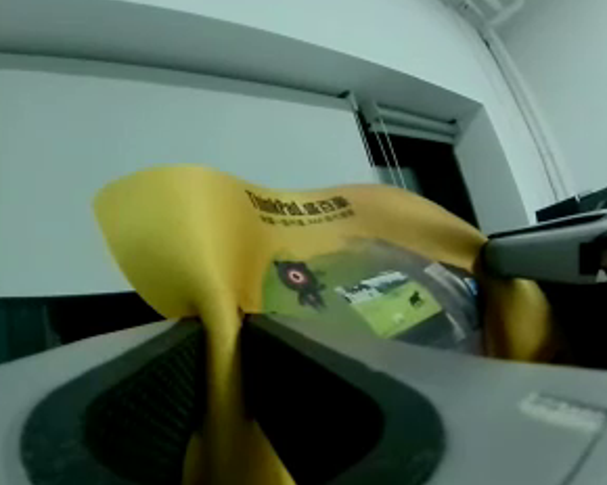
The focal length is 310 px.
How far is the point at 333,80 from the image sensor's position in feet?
2.93

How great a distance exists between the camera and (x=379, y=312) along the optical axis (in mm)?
180

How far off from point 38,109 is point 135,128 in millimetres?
198

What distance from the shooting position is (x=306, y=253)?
0.592ft

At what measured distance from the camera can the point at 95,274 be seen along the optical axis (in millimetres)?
462

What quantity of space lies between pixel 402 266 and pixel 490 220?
1527 millimetres

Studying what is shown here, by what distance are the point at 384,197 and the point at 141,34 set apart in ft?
2.01

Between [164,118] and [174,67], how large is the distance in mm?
156

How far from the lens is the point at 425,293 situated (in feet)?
0.65

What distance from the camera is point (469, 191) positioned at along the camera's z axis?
1.54 m

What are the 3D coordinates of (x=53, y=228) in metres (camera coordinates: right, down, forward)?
(-0.410, -0.004, 0.423)

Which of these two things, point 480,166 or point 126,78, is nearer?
point 126,78

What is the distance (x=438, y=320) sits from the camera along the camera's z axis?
0.20m

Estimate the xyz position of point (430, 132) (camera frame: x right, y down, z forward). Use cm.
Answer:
(57.9, -45.9, 137.1)

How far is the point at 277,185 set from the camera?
0.73 metres

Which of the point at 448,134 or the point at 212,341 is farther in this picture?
the point at 448,134

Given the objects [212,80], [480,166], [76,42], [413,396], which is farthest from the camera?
[480,166]

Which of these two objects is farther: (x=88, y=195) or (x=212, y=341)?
(x=88, y=195)

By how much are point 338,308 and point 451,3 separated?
257.2 cm

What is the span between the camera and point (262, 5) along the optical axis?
0.64 meters

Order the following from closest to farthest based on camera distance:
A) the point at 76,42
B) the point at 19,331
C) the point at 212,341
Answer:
the point at 212,341, the point at 19,331, the point at 76,42

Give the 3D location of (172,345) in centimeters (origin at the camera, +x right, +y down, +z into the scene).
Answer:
(-3.7, 3.3, 9.0)

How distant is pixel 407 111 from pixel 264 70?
71.2cm
